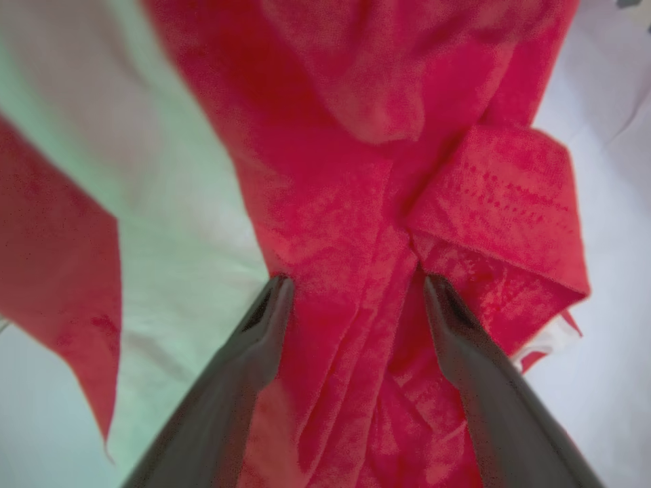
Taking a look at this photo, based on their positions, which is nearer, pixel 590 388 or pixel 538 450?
pixel 538 450

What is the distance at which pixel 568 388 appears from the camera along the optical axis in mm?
201

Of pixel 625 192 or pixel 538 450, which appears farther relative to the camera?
pixel 625 192

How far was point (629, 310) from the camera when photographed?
0.679 ft

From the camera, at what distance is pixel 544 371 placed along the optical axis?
0.200 m

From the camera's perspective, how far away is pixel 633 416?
20.7 centimetres

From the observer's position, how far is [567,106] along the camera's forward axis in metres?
0.202

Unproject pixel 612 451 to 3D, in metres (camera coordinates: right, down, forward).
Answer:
(0.201, 0.146, 0.203)

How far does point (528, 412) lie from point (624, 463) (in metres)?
0.261

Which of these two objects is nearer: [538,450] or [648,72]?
[538,450]

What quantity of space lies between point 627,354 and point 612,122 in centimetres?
16.1

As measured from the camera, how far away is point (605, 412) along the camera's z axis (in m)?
0.204

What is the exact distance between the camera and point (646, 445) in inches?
8.19

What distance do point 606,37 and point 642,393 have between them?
25.2cm

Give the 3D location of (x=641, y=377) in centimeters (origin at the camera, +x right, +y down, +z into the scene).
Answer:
(22.5, 9.5, 20.8)

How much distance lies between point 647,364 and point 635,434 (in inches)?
2.05

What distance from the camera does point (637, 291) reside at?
207mm

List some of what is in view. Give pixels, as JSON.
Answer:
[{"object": "clothing", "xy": [350, 170]}]
